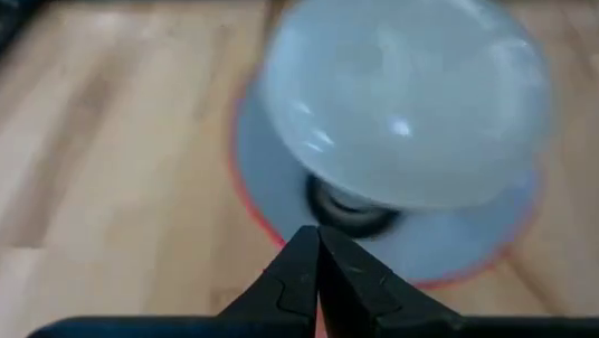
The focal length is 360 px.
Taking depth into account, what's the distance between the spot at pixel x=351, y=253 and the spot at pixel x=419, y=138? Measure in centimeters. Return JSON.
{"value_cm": 4.9}

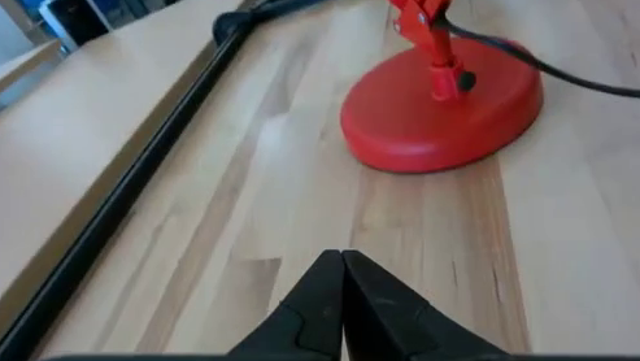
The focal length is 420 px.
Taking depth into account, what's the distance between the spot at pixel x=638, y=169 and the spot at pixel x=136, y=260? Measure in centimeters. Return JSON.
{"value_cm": 35.2}

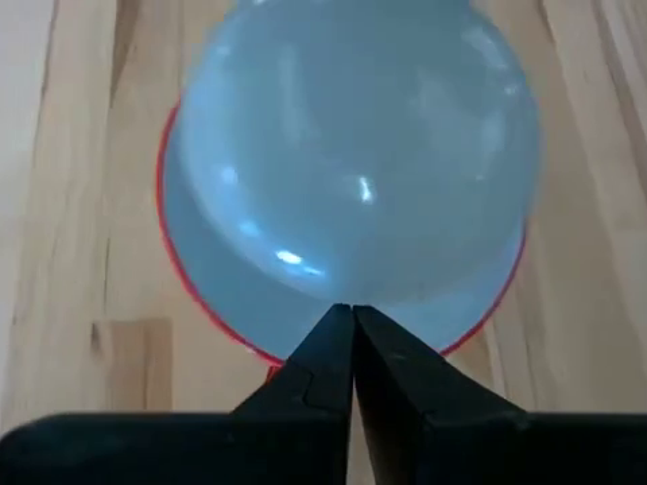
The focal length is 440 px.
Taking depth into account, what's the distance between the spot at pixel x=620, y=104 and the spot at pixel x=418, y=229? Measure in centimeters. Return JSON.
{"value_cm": 29.7}

